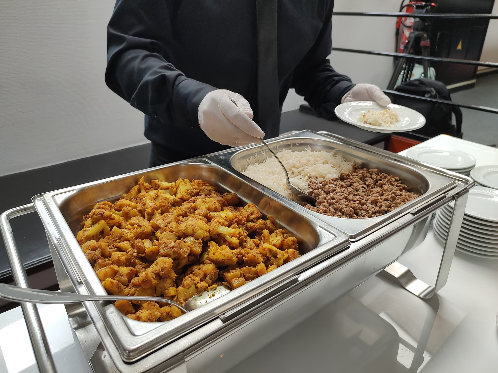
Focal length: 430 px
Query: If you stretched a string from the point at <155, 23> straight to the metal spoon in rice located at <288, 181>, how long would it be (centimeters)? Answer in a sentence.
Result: The estimated distance from the metal spoon in rice located at <288, 181> to the point at <155, 23> is 39.5 centimeters.
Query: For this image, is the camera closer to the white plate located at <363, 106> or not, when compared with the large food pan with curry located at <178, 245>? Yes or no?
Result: no
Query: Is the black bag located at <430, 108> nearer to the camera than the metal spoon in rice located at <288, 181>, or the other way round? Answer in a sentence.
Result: Weighing the metal spoon in rice located at <288, 181> against the black bag located at <430, 108> for camera distance, the nearer is the metal spoon in rice.
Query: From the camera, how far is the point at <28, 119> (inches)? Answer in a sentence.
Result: The point at <28, 119> is at a depth of 53.9 inches.
